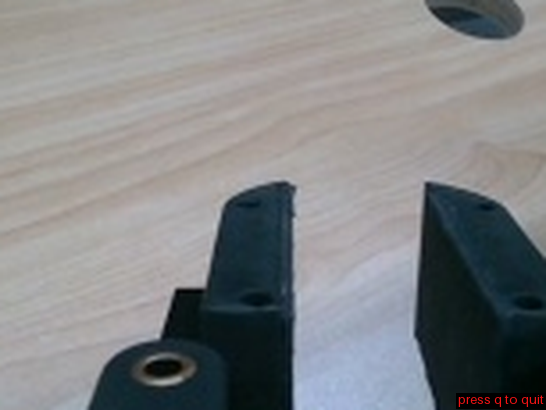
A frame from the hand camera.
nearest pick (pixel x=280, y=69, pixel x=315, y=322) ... Pixel x=315, y=322
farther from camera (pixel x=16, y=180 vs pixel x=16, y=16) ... Pixel x=16, y=16
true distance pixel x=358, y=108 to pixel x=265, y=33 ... 5.6 cm
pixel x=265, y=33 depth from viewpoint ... 33.1 cm
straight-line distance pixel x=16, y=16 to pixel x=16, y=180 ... 8.8 cm
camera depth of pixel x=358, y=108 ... 30.8 cm
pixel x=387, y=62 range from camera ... 33.1 cm
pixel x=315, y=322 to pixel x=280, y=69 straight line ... 12.1 cm
